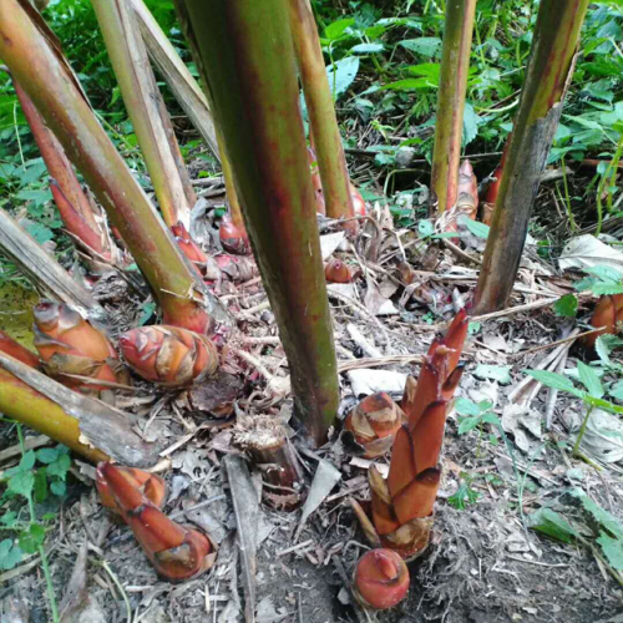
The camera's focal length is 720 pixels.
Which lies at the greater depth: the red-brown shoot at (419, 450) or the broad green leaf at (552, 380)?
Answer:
The broad green leaf
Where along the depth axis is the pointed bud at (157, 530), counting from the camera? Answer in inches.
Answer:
Approx. 19 in
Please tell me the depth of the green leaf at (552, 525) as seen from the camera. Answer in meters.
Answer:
Approx. 0.53 m
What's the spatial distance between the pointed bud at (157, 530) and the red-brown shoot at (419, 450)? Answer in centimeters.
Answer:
Approx. 19 cm
